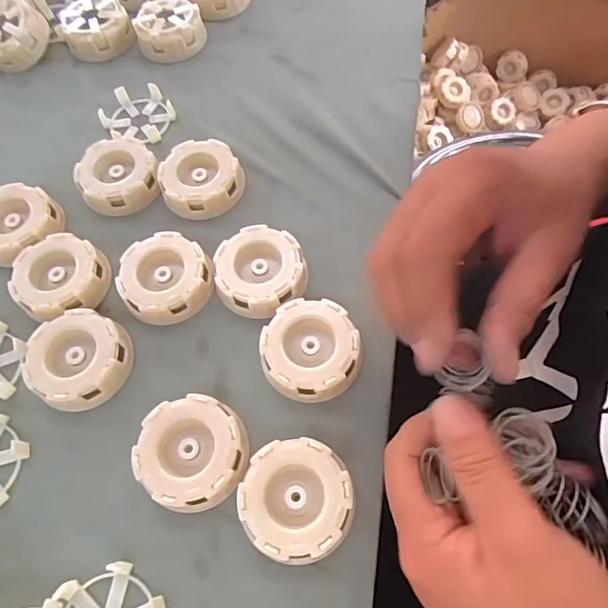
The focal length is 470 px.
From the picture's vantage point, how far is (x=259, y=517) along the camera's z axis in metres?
0.25

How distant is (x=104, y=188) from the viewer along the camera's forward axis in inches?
13.56

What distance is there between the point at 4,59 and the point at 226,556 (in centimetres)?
43.8

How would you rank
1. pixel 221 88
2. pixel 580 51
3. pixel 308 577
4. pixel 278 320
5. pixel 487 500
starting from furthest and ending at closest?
pixel 580 51, pixel 221 88, pixel 278 320, pixel 308 577, pixel 487 500

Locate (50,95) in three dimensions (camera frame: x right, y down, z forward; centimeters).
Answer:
(-22.2, -18.3, 41.4)

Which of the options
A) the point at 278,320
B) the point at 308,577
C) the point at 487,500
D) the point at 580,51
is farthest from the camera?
the point at 580,51

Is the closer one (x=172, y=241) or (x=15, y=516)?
(x=15, y=516)

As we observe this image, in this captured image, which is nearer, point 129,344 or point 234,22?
point 129,344

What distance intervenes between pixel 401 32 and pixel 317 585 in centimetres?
43.7

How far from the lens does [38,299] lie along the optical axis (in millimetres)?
305

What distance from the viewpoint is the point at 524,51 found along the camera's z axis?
0.97 metres

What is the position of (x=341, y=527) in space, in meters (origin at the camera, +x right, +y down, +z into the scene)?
(0.019, 0.115, 0.242)

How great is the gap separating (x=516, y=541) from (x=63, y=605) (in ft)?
0.73

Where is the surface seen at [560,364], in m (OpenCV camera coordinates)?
(0.136, 0.032, 0.249)

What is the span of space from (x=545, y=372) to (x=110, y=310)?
0.28 metres

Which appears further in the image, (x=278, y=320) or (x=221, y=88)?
(x=221, y=88)

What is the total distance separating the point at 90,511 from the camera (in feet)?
0.88

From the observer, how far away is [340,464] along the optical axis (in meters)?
0.26

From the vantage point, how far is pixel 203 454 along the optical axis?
0.892 feet

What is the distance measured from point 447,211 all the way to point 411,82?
0.842 ft

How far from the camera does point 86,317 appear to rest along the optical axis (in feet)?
0.99

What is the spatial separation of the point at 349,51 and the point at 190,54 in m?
0.14

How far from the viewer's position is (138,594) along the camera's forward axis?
0.25 m
